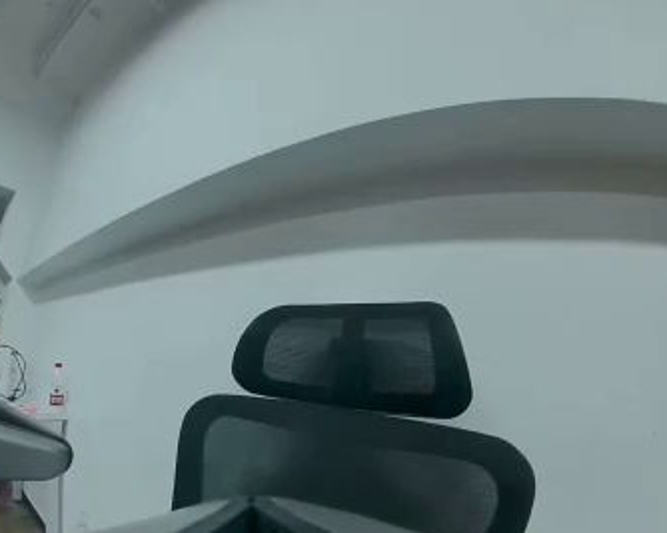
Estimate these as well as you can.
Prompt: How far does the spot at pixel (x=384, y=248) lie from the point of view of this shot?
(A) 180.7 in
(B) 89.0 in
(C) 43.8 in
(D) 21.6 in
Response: D

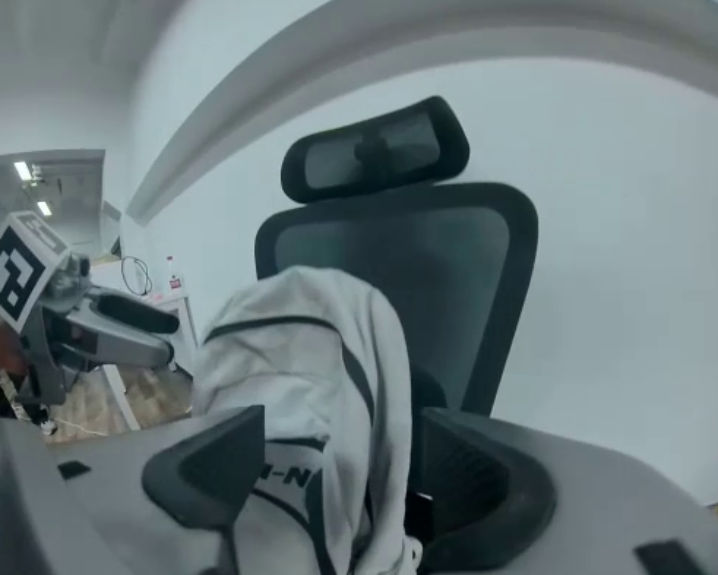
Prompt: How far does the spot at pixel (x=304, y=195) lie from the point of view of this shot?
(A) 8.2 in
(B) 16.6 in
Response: B

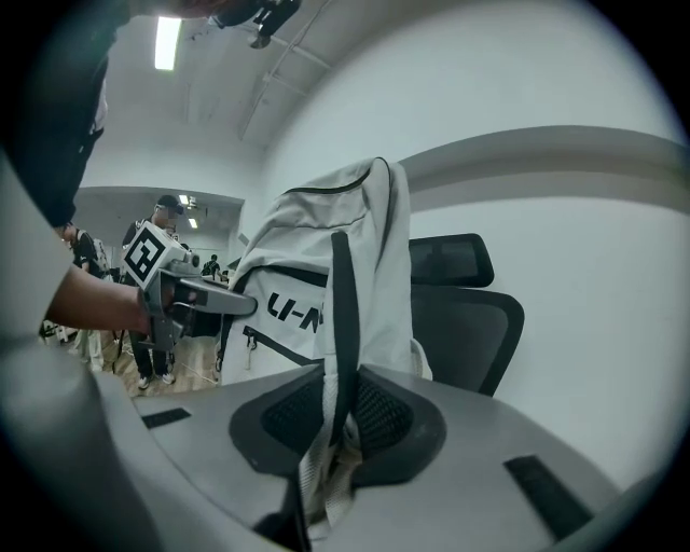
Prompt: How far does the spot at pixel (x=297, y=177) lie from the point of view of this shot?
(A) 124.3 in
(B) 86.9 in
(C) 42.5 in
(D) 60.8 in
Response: C

